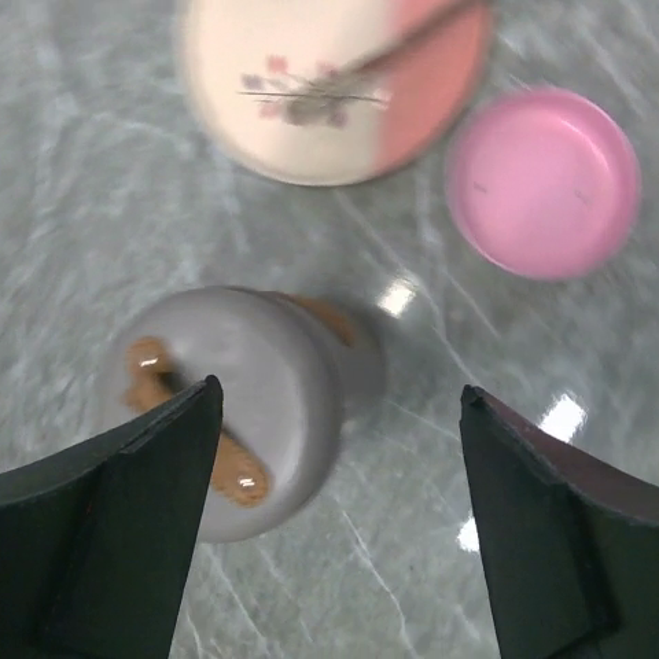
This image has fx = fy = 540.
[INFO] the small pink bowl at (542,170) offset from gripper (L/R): 4.6 inches right.
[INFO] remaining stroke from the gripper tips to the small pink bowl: 8.4 inches.
